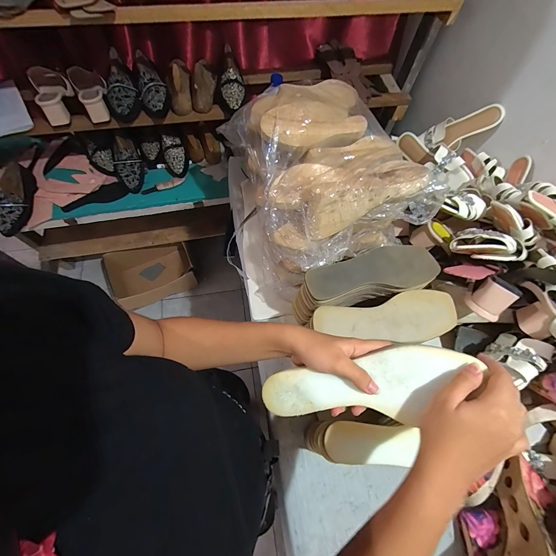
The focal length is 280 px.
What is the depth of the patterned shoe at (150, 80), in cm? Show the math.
Opposite edges: (139, 50), (153, 118)
Actual size across the view ≈ 19.8 cm
Size in pixels = √((153 − 139)² + (118 − 50)²) = 69 px
Distance from the camera = focal length × actual size / size in pixels = 280 × 19.8 / 69 = 80.3 cm
